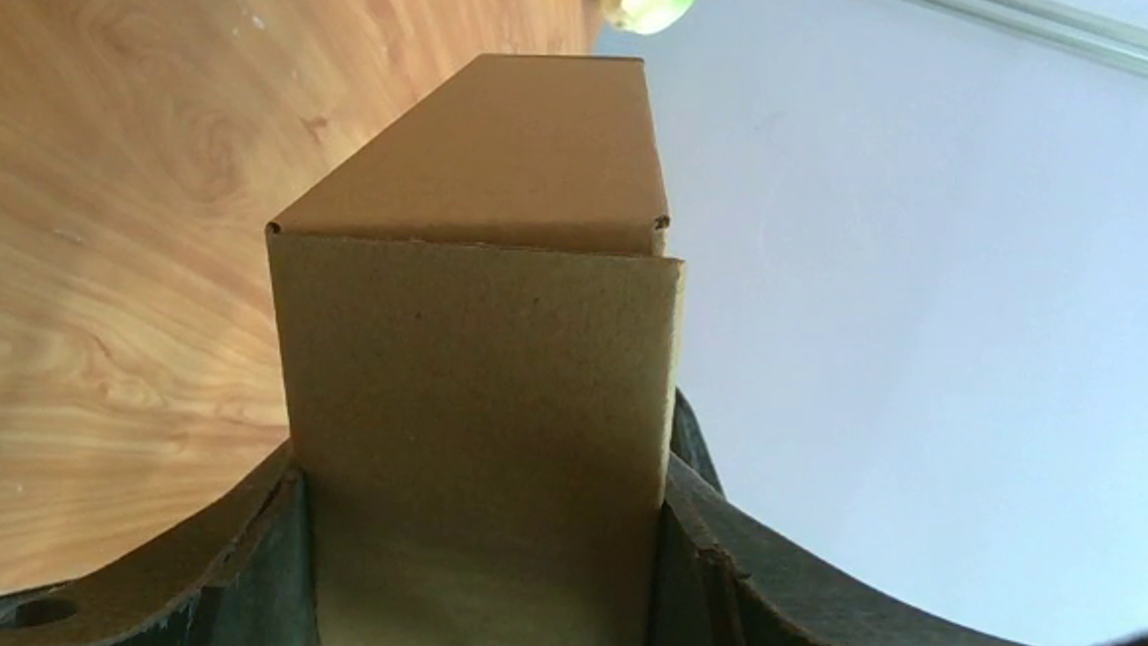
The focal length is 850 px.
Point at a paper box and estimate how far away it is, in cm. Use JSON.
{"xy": [475, 274], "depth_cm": 9.8}
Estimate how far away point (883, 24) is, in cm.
91.0
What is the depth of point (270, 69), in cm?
31.4
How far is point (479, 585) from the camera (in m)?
0.119
